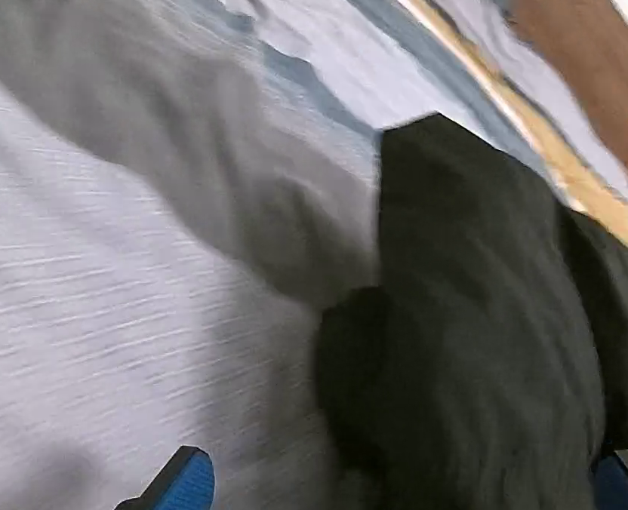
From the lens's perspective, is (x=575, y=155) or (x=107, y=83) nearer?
(x=107, y=83)

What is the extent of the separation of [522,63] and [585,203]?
1.476ft

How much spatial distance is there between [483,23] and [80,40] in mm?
1142

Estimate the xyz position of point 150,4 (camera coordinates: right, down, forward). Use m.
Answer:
(-0.150, -0.218, 0.346)

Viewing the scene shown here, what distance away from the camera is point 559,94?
1189mm

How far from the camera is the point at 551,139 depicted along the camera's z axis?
3.740 feet

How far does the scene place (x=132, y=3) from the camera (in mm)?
329

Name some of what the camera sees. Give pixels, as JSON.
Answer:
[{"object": "dark crumpled fabric garment", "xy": [494, 408]}]

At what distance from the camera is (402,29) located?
30.80 inches

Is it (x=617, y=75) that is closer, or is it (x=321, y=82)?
(x=321, y=82)

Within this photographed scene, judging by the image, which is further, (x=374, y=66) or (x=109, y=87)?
(x=374, y=66)

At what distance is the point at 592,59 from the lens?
1.27 metres

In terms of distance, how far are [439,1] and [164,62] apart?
0.99m

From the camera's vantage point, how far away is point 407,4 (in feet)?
3.04

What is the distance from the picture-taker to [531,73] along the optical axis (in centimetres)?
115.0

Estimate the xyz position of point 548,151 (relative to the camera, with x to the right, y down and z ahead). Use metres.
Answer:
(0.625, -0.303, 1.139)

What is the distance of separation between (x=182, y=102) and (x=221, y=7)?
18.4cm

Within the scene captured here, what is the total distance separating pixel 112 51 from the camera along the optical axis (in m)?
0.29
